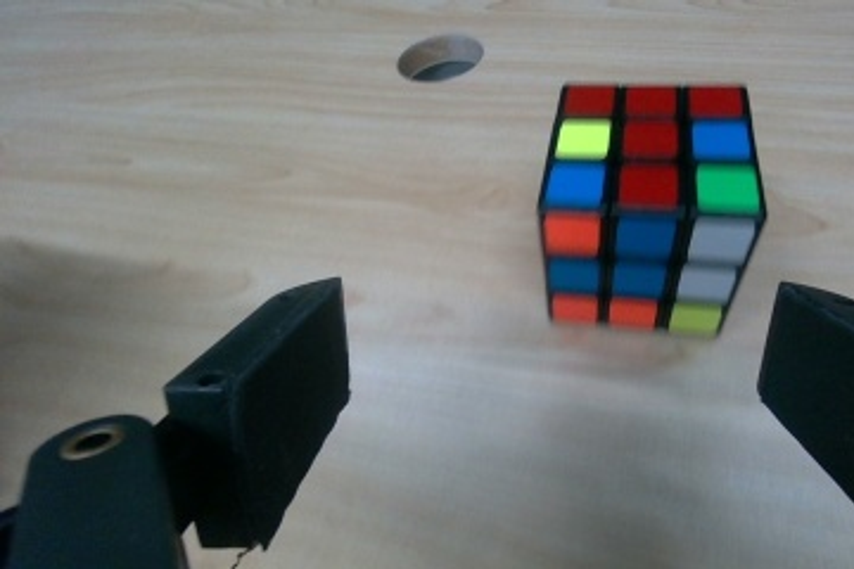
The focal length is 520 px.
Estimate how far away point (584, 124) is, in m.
0.151
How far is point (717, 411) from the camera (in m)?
0.152
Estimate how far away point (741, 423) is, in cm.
14.9
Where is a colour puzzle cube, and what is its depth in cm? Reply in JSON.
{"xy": [651, 200], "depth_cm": 13.1}
